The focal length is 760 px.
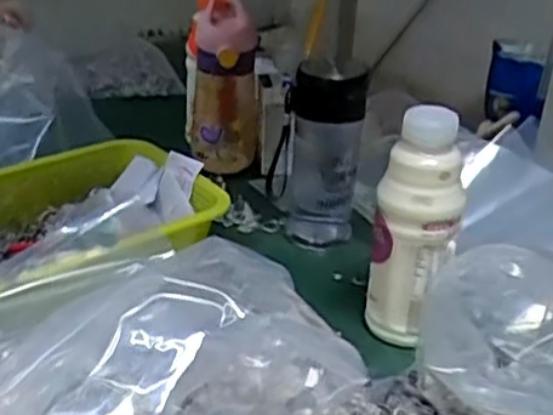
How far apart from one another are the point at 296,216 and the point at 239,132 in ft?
0.480

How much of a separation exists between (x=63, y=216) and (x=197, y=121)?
21.9cm

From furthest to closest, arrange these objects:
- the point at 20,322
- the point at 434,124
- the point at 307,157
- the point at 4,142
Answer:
the point at 4,142
the point at 307,157
the point at 434,124
the point at 20,322

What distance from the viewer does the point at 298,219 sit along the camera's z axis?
809 millimetres

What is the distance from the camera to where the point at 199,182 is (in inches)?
28.51

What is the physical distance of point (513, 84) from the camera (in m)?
2.391

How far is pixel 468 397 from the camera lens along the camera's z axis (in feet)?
1.640

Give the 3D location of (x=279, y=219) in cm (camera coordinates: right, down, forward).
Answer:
(0.3, 1.2, 82.1)

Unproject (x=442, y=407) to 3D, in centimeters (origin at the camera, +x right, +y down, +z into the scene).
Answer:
(11.9, 14.4, 56.1)

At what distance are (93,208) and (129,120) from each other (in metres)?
0.404

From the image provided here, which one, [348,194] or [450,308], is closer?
[450,308]

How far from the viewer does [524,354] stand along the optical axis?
0.625 m

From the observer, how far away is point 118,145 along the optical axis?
767 mm

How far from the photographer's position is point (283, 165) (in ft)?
2.661

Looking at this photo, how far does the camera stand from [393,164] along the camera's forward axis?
589 mm

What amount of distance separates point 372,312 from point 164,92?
0.578m

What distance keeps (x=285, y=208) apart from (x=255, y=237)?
4.6 cm

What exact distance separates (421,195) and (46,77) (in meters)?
0.554

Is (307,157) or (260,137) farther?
(260,137)

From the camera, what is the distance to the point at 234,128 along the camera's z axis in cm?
89.6

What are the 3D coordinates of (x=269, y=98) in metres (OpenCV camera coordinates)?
(-0.008, -0.128, 0.894)

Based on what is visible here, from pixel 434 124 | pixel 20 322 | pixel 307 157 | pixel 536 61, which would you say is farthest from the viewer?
pixel 536 61

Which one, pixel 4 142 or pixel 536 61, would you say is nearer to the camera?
pixel 4 142
